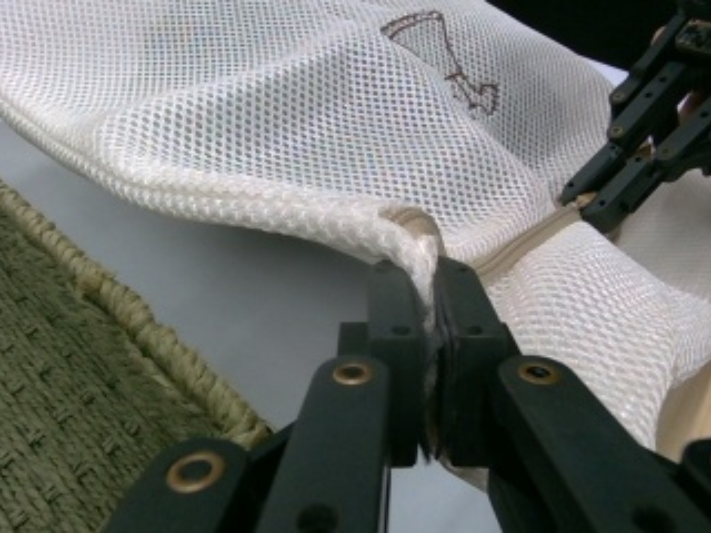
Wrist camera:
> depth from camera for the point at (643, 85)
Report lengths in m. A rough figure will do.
0.23 m
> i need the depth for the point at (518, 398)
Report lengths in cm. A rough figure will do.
7 cm
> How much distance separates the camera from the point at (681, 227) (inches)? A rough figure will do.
12 in
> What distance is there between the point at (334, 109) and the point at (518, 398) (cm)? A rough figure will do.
19 cm
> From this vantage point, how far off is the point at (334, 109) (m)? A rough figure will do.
0.23 m
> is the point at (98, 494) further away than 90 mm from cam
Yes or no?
Yes
